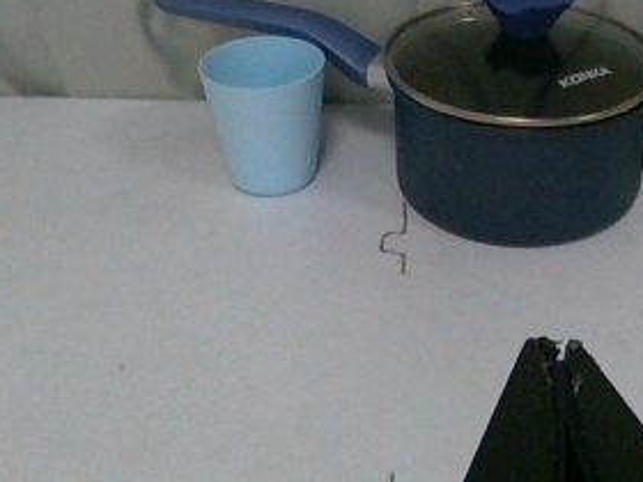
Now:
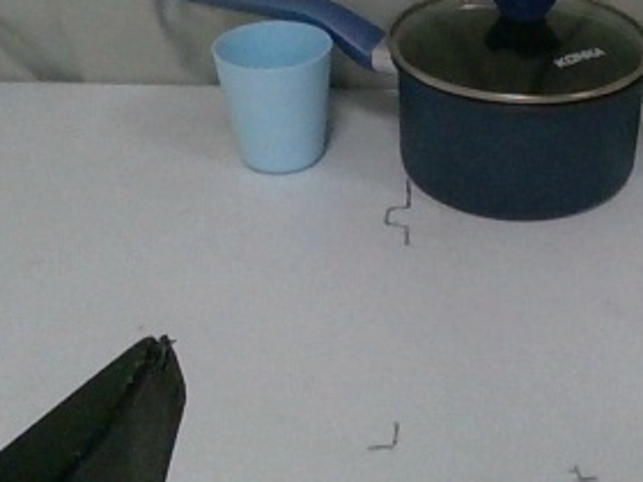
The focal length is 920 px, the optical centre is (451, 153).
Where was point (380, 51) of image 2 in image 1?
[375, 68]
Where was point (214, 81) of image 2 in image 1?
[202, 97]
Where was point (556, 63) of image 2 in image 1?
[560, 83]
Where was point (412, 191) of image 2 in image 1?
[408, 215]
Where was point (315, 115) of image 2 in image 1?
[307, 135]
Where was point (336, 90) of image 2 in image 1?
[329, 106]
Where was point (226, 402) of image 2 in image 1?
[210, 449]
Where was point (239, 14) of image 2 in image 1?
[228, 29]
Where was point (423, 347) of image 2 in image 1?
[420, 387]
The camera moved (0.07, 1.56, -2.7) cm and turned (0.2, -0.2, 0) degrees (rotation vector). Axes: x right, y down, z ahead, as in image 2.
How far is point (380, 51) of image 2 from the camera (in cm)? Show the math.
Same point in image 1: (375, 68)
Lens distortion: small
With the camera's turn undone = (375, 68) rotated by (-0.2, 0.2, 0) degrees = (378, 71)
Disparity in y = 71 - 51 = 20 px
Pixels from centre = 71 - 153 = -82 px
Depth = (focal length × move down - pixels from centre × move ahead) / disparity = (920 × 1.56 - (-82) × (-2.7)) / 20 = (1435.2 - 221.4) / 20 = 1213.8 / 20 = 60.7 cm
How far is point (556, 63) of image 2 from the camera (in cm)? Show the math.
Same point in image 1: (560, 83)
Lens distortion: small
With the camera's turn undone = (560, 83) rotated by (-0.2, 0.2, 0) degrees = (563, 86)
Disparity in y = 86 - 63 = 23 px
Pixels from centre = 86 - 153 = -67 px
Depth = (focal length × move down - pixels from centre × move ahead) / disparity = (920 × 1.56 - (-67) × (-2.7)) / 23 = (1435.2 - 180.9) / 23 = 1254.3 / 23 = 54.5 cm
